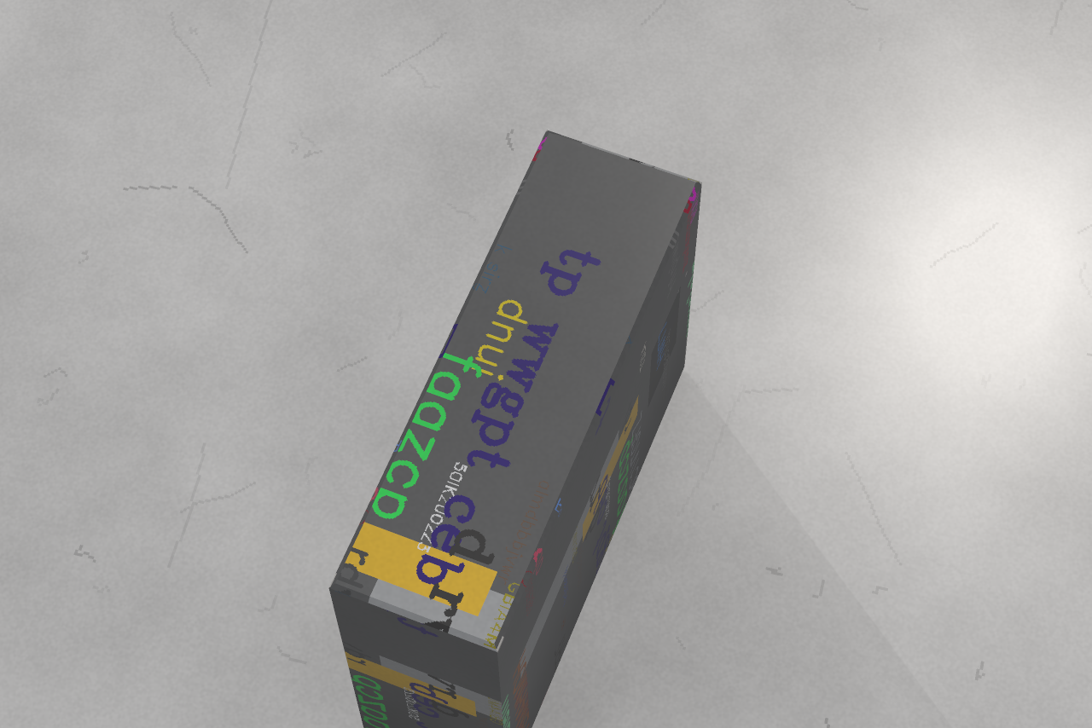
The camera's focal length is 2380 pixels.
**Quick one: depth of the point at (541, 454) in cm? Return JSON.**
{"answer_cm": 37.0}

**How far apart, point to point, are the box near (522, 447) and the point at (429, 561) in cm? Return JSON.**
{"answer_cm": 2.4}

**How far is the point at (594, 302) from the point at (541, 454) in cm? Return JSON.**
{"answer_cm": 2.8}

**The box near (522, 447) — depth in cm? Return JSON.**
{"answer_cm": 37.0}

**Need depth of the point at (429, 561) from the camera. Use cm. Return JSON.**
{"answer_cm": 36.2}

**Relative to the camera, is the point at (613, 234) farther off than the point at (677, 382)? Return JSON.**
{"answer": false}

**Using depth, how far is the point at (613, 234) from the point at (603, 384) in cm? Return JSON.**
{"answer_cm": 2.7}

